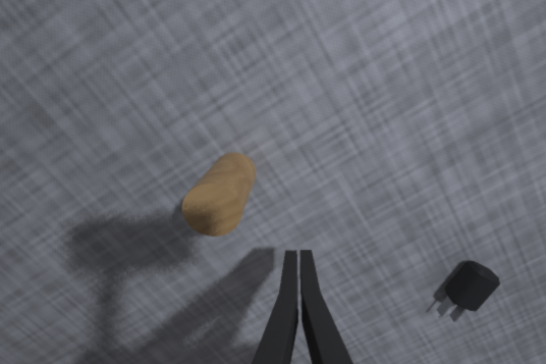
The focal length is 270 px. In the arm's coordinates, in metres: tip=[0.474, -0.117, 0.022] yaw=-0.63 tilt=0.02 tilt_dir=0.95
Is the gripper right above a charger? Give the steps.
Charger: at (469, 290)
Going straight down, the gripper lands at: (297, 222)
Offset right in the image ≈ 0.122 m
Offset up in the image ≈ -0.047 m
Image right, in the arm's axes = (cos(yaw), sin(yaw)) = (cos(-0.63), sin(-0.63)) = (0.808, -0.589)
Image up, in the arm's axes = (-sin(yaw), cos(yaw)) = (0.589, 0.808)
Move = offset right · image right + offset up · image up = 0.122 · (0.808, -0.589) + (-0.047) · (0.589, 0.808) = (0.071, -0.110) m
Goal = tip + move = (0.474, -0.117) + (0.071, -0.110) = (0.545, -0.227) m
Distance to move = √(0.071² + (-0.110)²) = 0.131 m
Lined up (within 0.02 m)? 0.131 ≥ 0.02, so no
